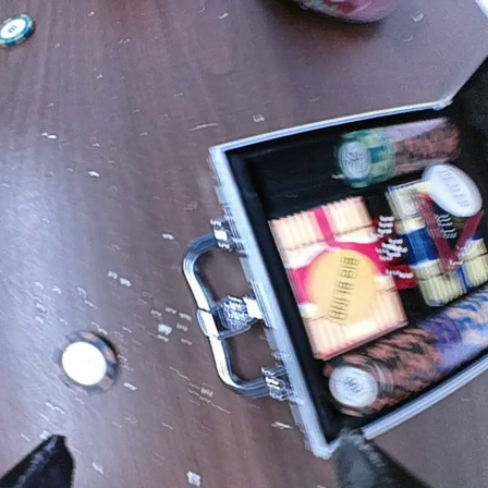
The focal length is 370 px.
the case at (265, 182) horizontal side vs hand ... Right.
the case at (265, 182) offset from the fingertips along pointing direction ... 19.0 centimetres.
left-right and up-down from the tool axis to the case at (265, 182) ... Right by 4.4 centimetres, then up by 3.5 centimetres.
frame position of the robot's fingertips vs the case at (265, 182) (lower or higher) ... Lower.
